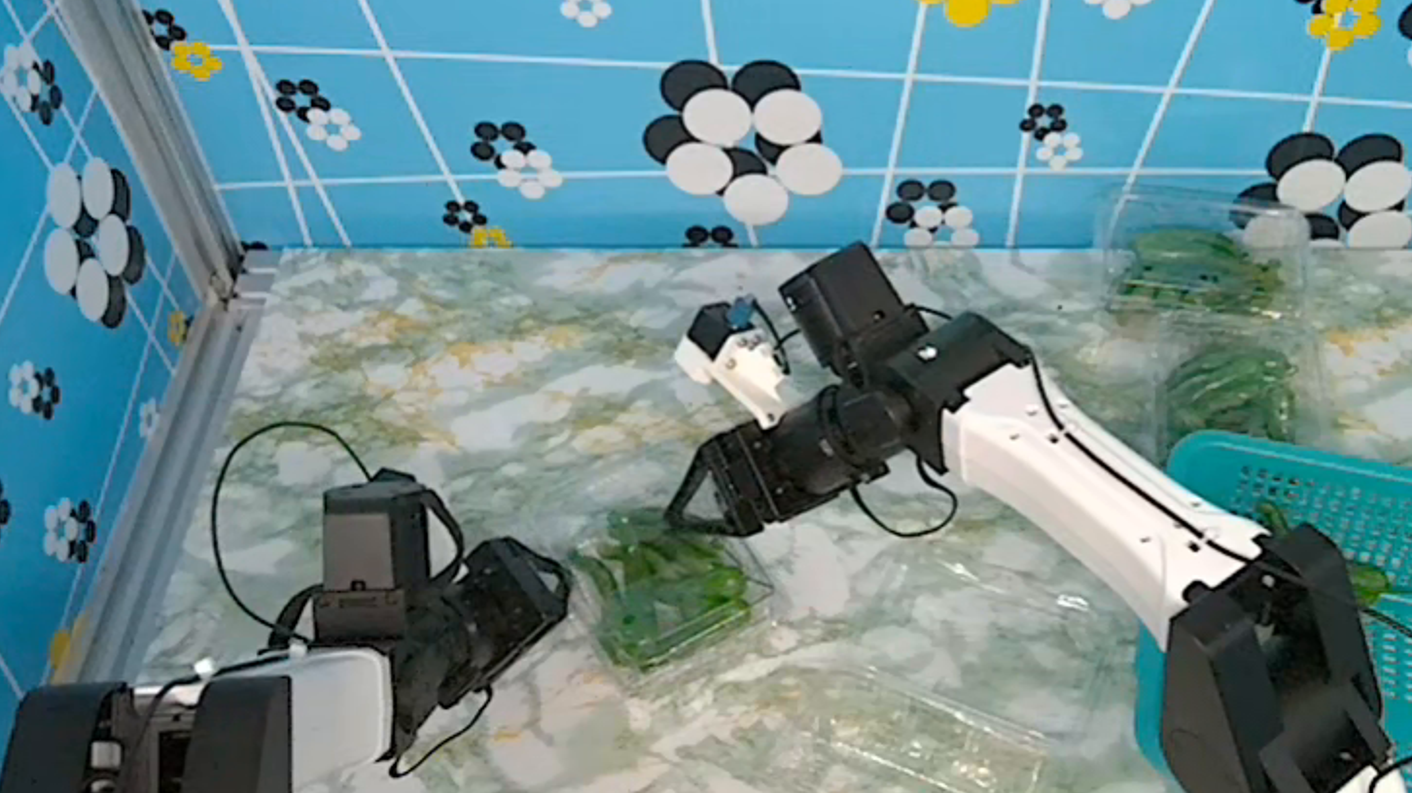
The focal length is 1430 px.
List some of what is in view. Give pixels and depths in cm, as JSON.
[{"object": "clear clamshell", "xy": [1000, 774], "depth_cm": 92.8}]
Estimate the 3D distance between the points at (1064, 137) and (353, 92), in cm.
57.4
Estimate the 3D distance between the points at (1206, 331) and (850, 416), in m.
0.382
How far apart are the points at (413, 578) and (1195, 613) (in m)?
0.426
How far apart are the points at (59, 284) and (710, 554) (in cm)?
52.1
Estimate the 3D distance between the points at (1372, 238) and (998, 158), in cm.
34.3
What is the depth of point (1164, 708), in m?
0.684
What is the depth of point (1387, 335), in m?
1.177
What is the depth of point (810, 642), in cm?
99.8
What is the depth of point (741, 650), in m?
0.970
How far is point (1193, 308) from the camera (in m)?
1.133
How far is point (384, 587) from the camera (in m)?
0.774
